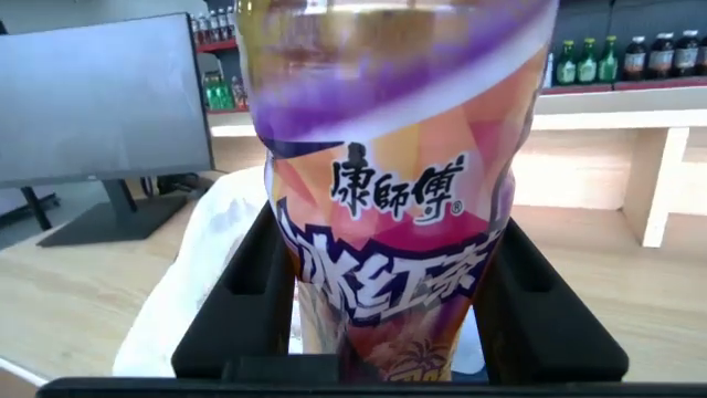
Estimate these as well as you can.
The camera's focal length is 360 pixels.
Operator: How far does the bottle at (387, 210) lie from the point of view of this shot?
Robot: ~71 millimeters
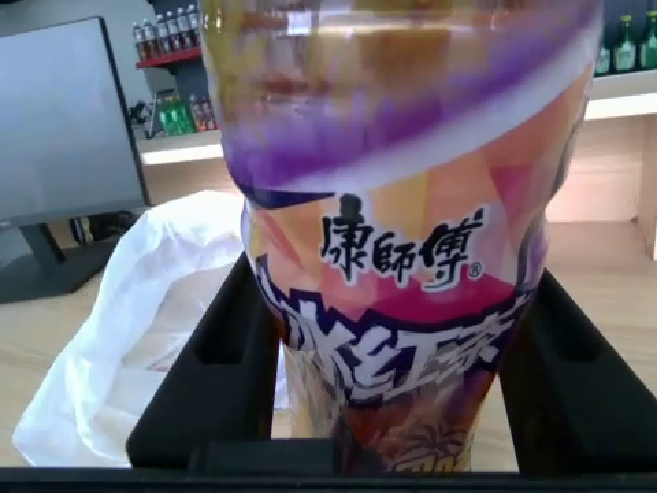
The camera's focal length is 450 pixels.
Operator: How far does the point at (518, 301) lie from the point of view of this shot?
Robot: ~81 millimeters
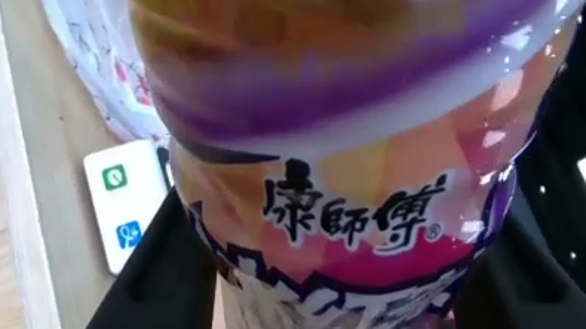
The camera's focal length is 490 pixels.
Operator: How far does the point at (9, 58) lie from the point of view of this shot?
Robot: ~337 millimeters
